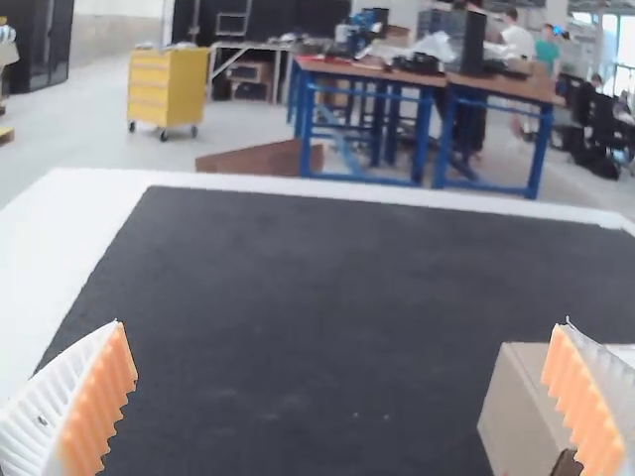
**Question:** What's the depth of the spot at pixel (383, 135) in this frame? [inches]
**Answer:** Around 187.4 inches.

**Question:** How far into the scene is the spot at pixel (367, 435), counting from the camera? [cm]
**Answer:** Around 40.9 centimetres.

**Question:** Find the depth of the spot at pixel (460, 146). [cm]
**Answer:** Around 468.1 centimetres.

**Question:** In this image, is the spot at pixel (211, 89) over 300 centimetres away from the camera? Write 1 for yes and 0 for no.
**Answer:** 1

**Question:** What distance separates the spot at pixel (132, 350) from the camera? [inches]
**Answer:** Around 18.4 inches.

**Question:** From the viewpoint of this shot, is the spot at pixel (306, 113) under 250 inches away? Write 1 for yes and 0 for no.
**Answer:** 1

